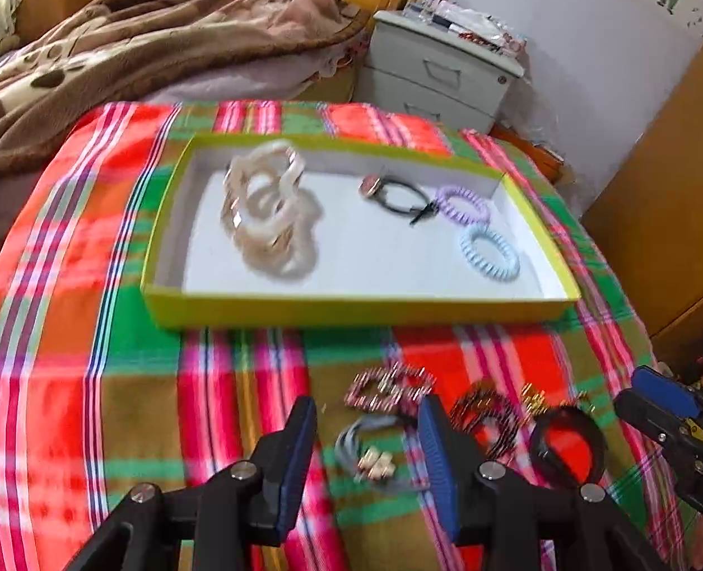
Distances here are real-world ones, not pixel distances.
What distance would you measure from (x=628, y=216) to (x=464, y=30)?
82.8 cm

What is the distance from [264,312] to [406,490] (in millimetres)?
112

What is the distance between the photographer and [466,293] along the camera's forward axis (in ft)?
0.750

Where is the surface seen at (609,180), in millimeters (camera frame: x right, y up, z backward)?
(1081, 477, -1112)

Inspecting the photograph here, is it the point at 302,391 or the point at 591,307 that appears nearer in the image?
the point at 302,391

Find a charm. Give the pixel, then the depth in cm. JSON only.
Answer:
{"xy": [371, 452], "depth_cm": 14.2}

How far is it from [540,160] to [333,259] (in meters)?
1.136

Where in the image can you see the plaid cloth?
[63,379]

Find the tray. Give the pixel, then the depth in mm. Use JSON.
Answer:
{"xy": [360, 308], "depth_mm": 173}

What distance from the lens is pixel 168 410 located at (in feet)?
0.456

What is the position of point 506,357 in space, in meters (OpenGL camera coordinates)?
(0.102, -0.046, -0.206)

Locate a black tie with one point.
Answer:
(399, 196)

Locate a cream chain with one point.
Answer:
(270, 210)

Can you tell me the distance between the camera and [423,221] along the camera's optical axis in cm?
26.4

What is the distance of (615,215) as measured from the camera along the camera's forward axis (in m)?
1.001

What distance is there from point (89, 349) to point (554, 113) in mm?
1433

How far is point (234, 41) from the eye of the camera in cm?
47.0

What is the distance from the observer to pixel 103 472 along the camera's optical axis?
0.364 feet

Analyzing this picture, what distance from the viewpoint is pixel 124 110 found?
27.0cm

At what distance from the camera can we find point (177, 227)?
0.199m

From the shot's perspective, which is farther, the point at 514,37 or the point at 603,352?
the point at 514,37

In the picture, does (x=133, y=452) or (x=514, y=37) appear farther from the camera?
(x=514, y=37)
